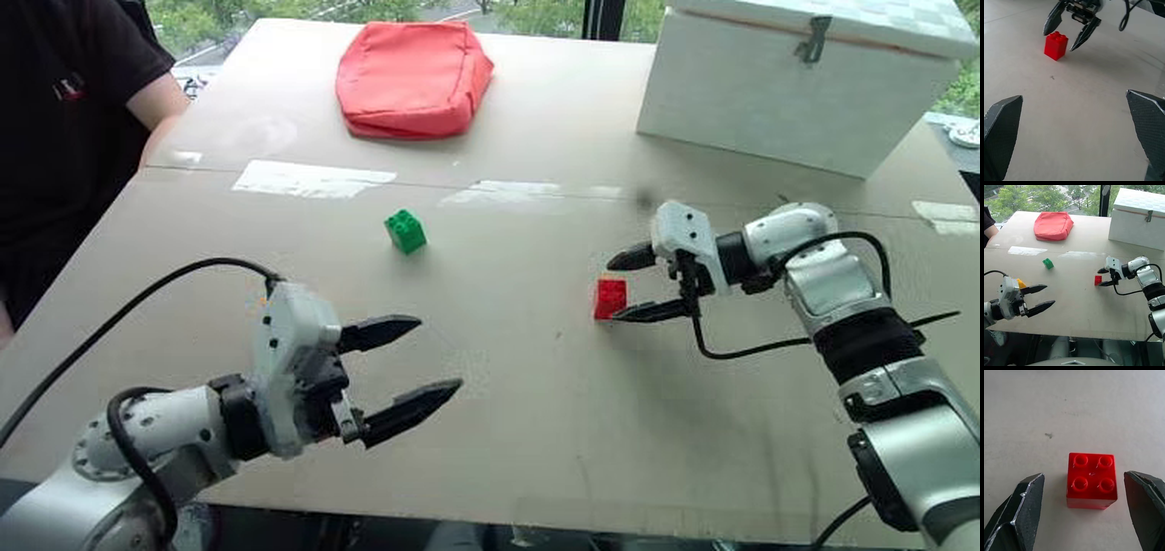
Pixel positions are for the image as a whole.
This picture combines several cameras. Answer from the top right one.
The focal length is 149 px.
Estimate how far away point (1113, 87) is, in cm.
24.6
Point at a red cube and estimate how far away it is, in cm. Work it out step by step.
Pixel: (1055, 45)
Edges: (1052, 58), (1058, 31)
Span in the image = √((1058 − 1052)² + (58 − 31)²) = 28 px
Actual span ≈ 4.8 cm
Distance from the camera = focal length × actual span ÷ span in the image = 149 × 4.8 ÷ 28 = 25.5 cm
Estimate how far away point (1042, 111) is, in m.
0.193
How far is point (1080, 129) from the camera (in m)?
0.185
